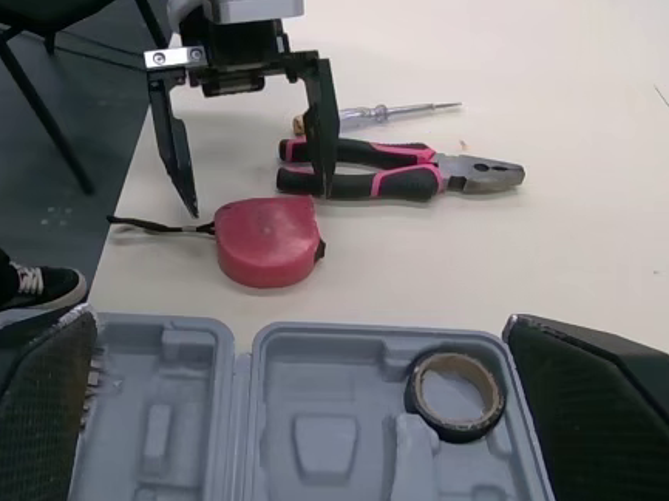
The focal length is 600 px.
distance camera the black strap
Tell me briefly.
Estimated at 13.9 inches.
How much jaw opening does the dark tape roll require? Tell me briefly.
1.7 inches, roughly.
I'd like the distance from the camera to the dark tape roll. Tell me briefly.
It's roughly 9.8 inches from the lens.
